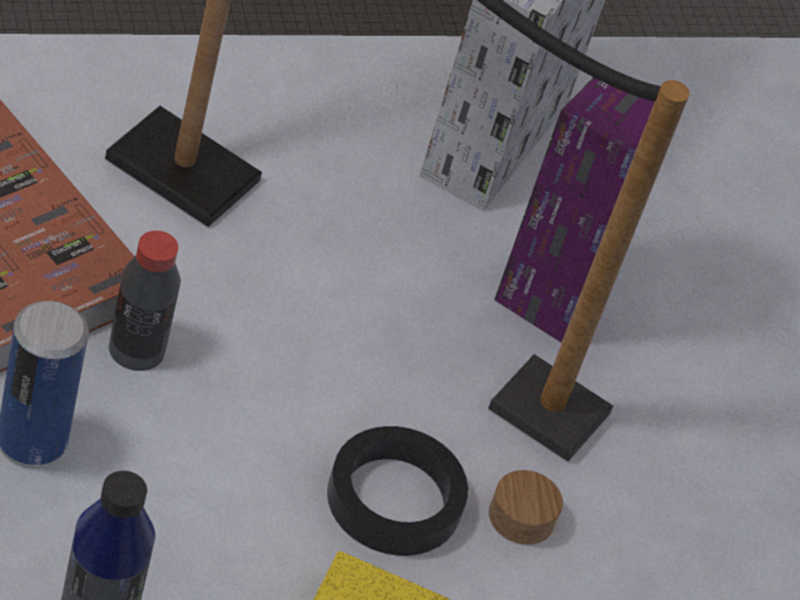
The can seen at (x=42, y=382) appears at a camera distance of 196cm.
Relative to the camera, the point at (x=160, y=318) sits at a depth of 208cm.
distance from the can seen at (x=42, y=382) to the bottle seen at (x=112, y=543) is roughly 17cm
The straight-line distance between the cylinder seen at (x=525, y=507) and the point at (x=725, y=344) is 28cm.
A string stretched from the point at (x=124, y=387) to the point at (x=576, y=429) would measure 35cm.
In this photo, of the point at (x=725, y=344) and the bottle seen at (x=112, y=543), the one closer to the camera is the bottle seen at (x=112, y=543).
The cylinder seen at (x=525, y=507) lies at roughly 208cm from the camera.
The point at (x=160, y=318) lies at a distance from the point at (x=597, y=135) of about 36cm.
